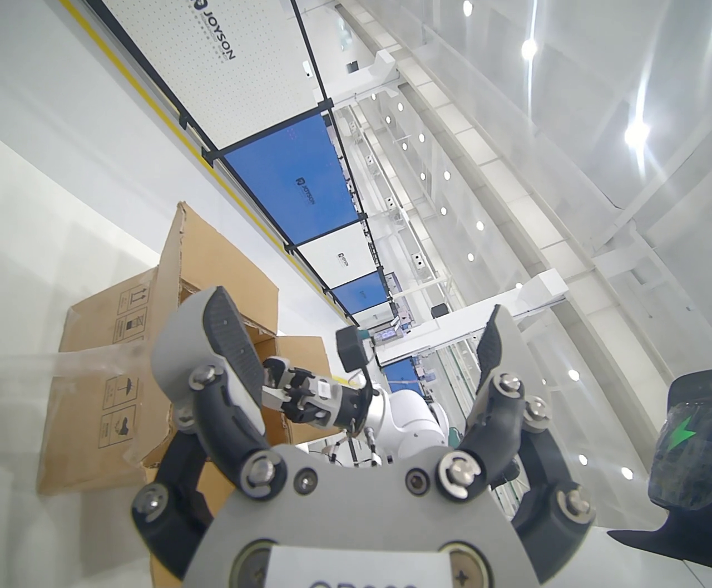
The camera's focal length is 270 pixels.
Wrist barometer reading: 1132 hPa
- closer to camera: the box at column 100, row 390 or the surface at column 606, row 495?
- the box at column 100, row 390
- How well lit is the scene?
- It is brightly lit, with glaring ceiling lights on the right side of the picture.
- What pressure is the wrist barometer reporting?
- 1132 hPa
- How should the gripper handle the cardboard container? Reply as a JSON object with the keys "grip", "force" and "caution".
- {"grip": "pinch one side wall or flap", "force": "gentle", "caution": "avoid crushing the cardboard or hitting the open flaps"}
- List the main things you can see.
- Gripper fingers, cardboard box, another robot arm, blue and white panels, ceiling lights
